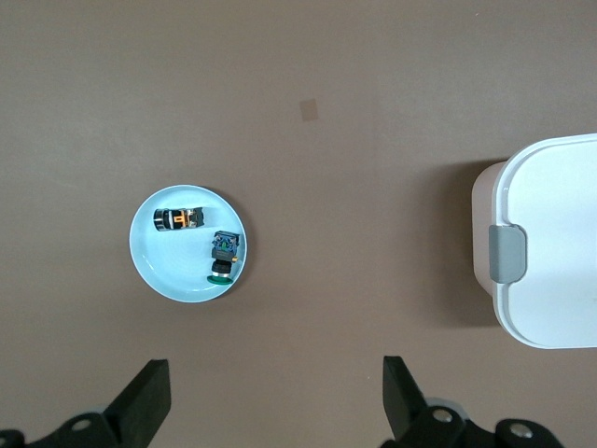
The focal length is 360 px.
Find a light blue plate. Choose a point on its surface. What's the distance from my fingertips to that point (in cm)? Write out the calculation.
Where the fingertips would meet: at (278, 364), depth ≈ 16.4 cm
Light blue plate: at (173, 270), depth ≈ 58.4 cm
Ahead = object depth - fingertip depth = 58.4 - 16.4 = 42.0 cm
Right of the fingertips ≈ -19.6 cm
Down from the fingertips ≈ 0.6 cm
Total distance = √(ahead² + right² + down²) = √(42.0² + (-19.6)² + 0.6²) = 46.4 cm
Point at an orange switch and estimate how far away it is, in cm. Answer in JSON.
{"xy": [181, 217], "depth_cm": 53.3}
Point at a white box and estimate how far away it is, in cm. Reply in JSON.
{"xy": [549, 243], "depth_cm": 38.5}
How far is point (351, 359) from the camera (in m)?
0.587
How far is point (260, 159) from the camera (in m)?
0.548
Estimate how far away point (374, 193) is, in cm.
54.4
